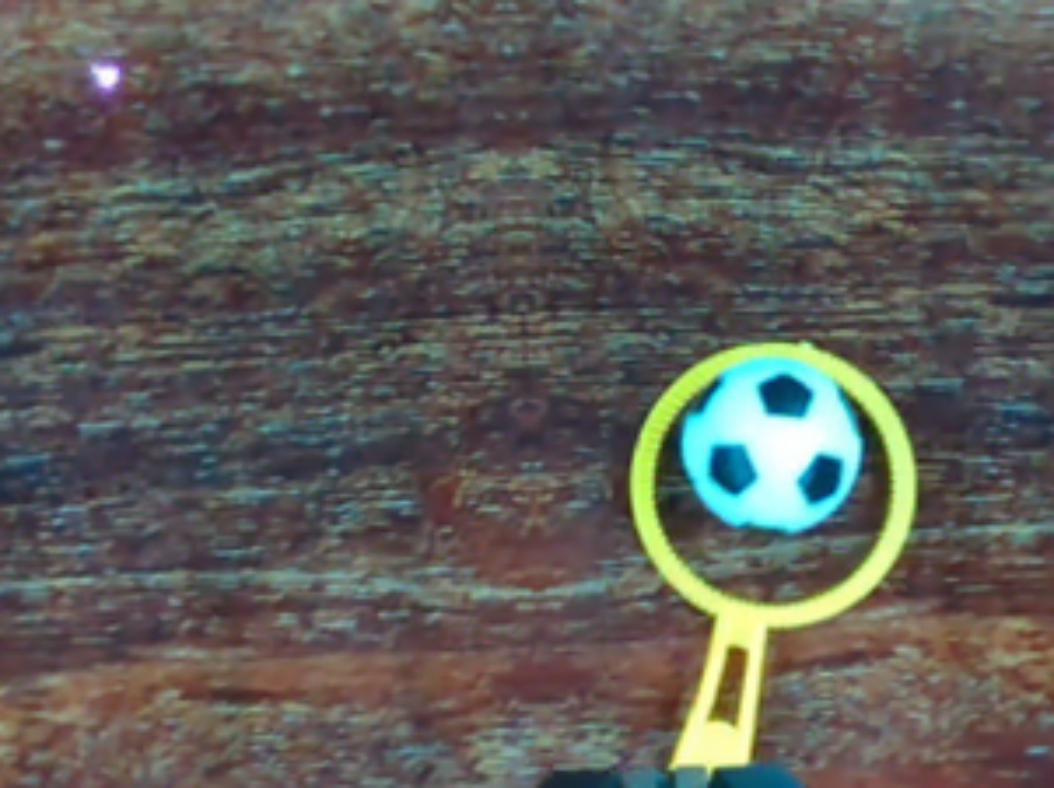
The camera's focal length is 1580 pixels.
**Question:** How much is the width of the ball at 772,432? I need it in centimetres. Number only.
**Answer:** 3.3

